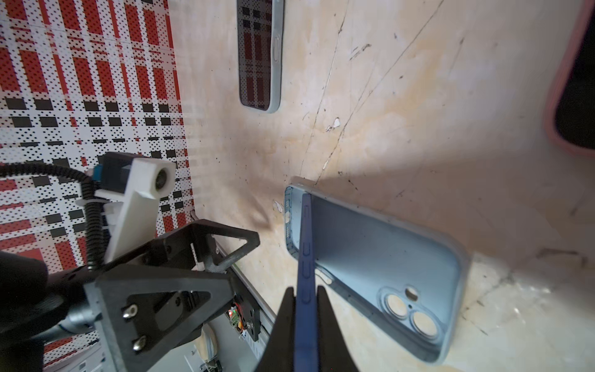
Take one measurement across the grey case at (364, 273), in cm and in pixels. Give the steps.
Actual size ≈ 15.1 cm
Edge pixels: (286, 246), (460, 307)
Size in pixels = √((460 - 286)² + (307 - 246)²) = 184 px
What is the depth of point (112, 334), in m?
0.128
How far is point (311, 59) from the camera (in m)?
0.164
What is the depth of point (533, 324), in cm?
9.1
